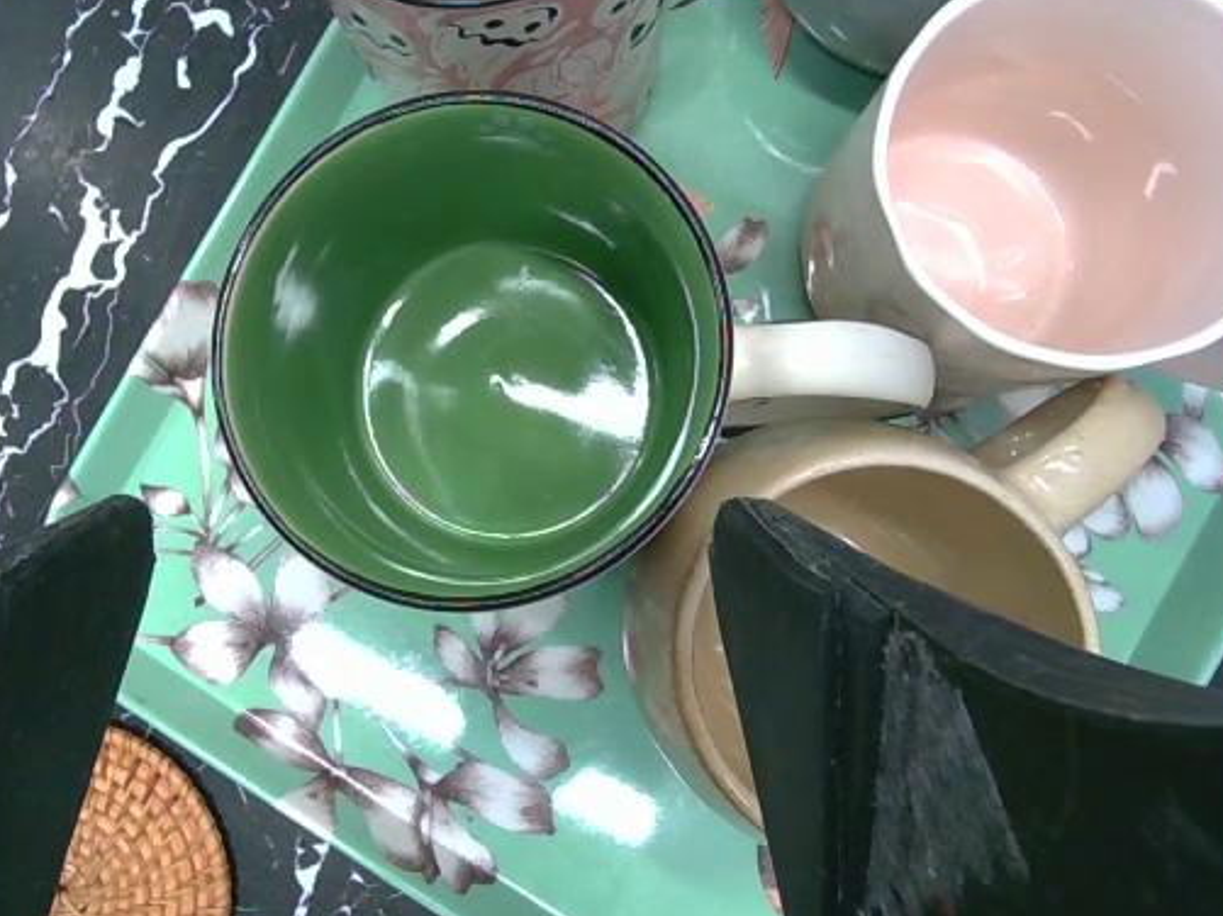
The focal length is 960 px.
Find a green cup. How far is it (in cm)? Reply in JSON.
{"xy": [476, 378], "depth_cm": 28.4}
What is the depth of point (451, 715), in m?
0.288
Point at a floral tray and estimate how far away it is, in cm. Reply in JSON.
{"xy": [476, 756], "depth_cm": 28.7}
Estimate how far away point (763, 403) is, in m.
0.200
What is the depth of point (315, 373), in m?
0.236
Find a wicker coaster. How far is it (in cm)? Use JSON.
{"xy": [142, 909], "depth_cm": 29.3}
